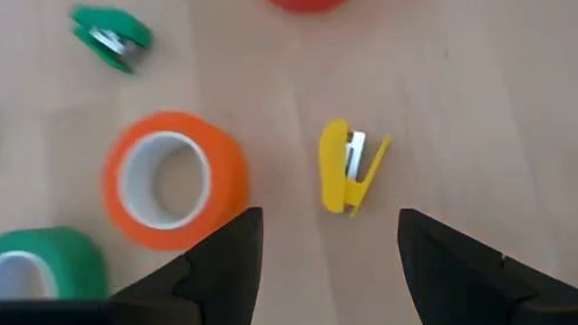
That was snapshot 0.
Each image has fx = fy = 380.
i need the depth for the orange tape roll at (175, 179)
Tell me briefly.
Roughly 190 millimeters from the viewpoint.
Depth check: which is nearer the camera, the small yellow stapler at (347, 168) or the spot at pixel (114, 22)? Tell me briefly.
The small yellow stapler at (347, 168), I think.
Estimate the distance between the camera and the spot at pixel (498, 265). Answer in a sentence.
The depth is 70 millimeters.
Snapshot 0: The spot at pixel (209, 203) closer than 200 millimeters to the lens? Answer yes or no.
Yes.
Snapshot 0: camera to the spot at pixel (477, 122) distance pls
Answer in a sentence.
I'd estimate 161 millimeters.
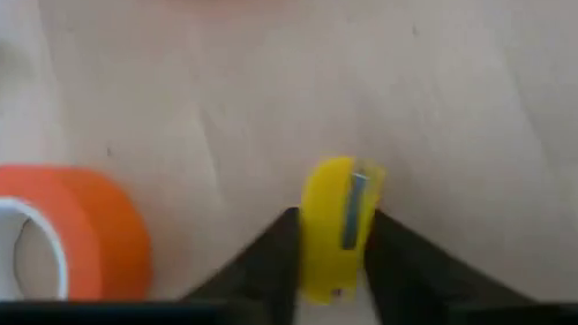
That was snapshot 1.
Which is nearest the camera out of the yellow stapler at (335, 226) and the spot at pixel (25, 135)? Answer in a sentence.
It's the yellow stapler at (335, 226).
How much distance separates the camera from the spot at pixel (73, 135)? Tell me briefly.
Roughly 130 millimeters from the viewpoint.
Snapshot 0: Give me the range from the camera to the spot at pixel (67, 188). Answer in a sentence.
It's roughly 203 millimeters from the lens.
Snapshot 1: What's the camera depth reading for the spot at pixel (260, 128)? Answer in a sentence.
It's 118 millimeters away.
